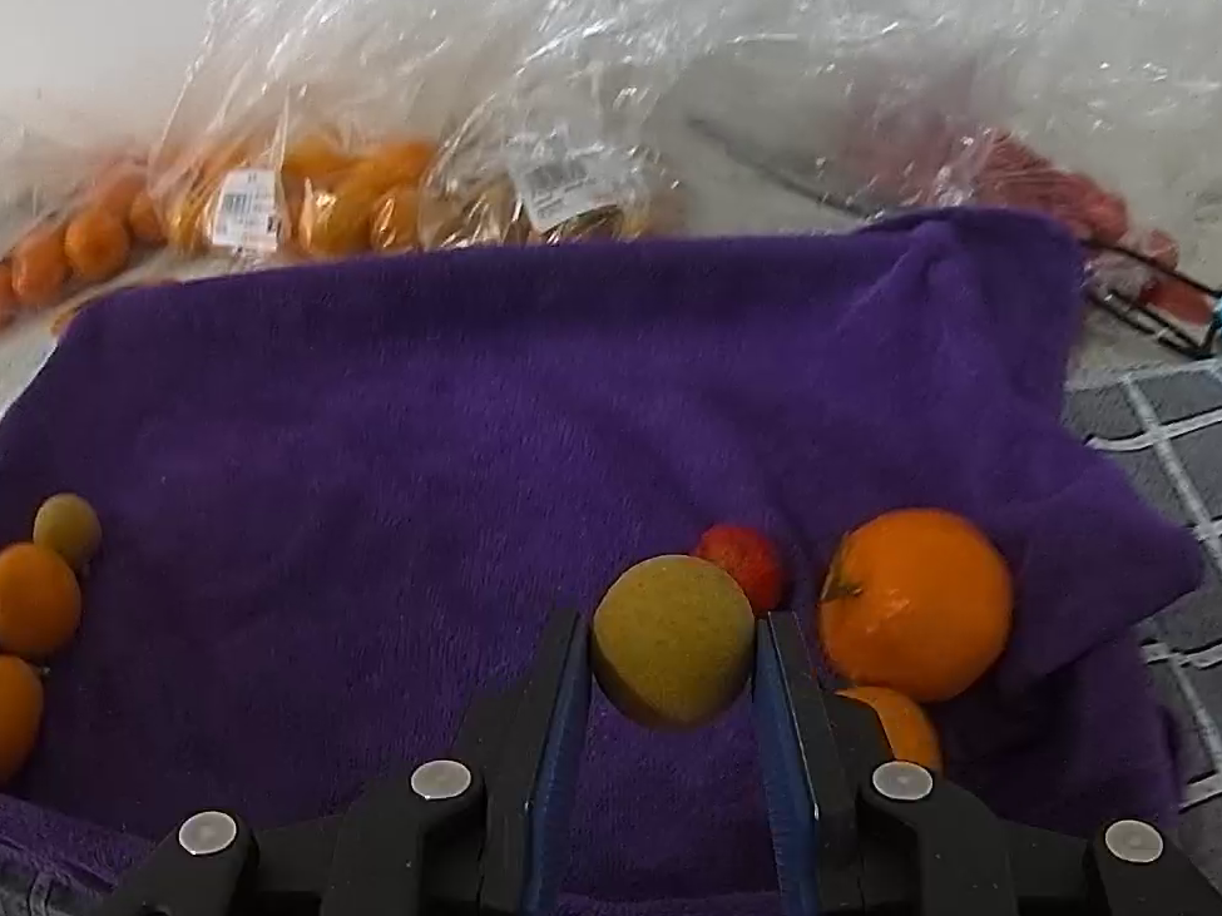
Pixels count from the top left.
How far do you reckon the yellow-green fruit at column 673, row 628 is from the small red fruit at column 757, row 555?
6.9 cm
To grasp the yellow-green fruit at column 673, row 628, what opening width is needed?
2.3 cm
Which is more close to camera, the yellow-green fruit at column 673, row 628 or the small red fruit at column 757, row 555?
the yellow-green fruit
